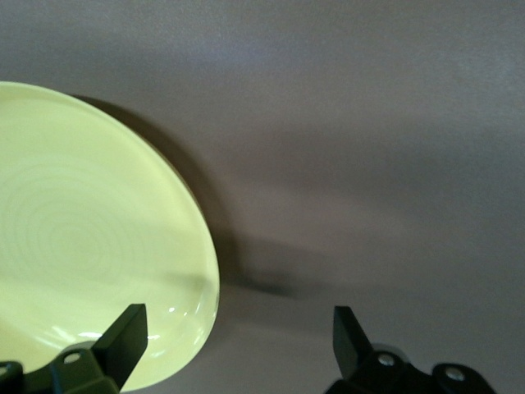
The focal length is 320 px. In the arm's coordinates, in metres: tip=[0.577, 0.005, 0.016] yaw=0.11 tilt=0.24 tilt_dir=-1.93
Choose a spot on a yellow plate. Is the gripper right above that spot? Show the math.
Yellow plate: at (104, 233)
Spot straight below the gripper: (249, 289)
Offset right in the image ~ -0.080 m
Offset up in the image ~ 0.034 m
Image right, in the arm's axes = (cos(yaw), sin(yaw)) = (cos(0.11), sin(0.11)) = (0.994, 0.110)
Image up, in the arm's axes = (-sin(yaw), cos(yaw)) = (-0.110, 0.994)
Move = offset right * image right + offset up * image up = -0.080 * (0.994, 0.110) + 0.034 * (-0.110, 0.994) = (-0.083, 0.025) m
New position = tip + move = (0.577, 0.005) + (-0.083, 0.025) = (0.494, 0.030) m
Distance to move = sqrt((-0.083)**2 + 0.025**2) = 0.087 m
Lined up (within 0.02 m)? 0.087 >= 0.02, so no
